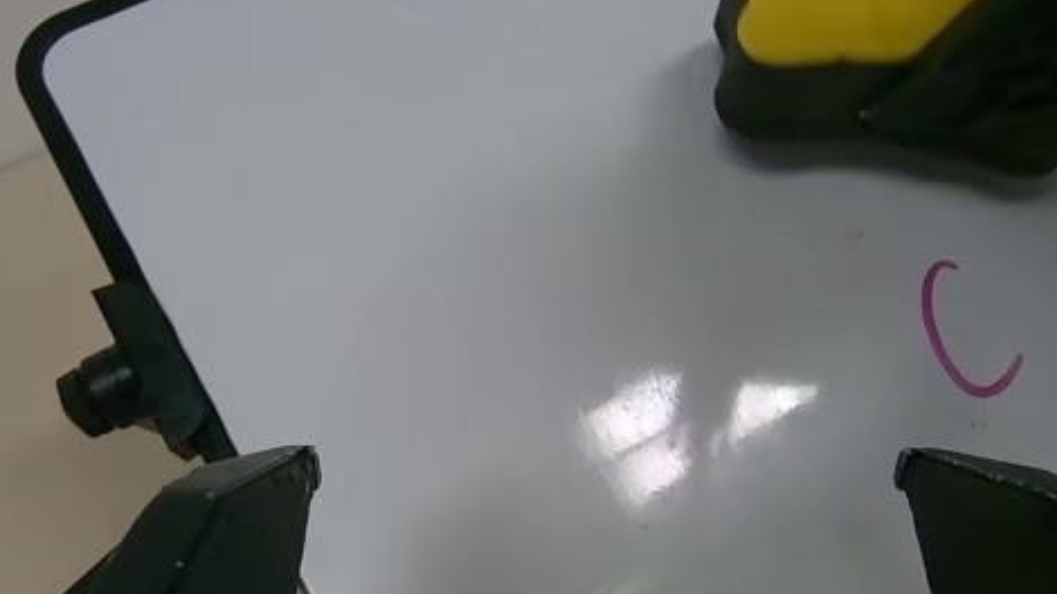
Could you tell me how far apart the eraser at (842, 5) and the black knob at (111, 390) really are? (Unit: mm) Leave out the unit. 140
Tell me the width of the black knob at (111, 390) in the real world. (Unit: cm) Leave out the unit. 1.3
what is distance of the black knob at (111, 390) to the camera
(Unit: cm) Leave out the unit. 14.9
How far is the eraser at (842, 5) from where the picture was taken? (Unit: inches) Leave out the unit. 5.9
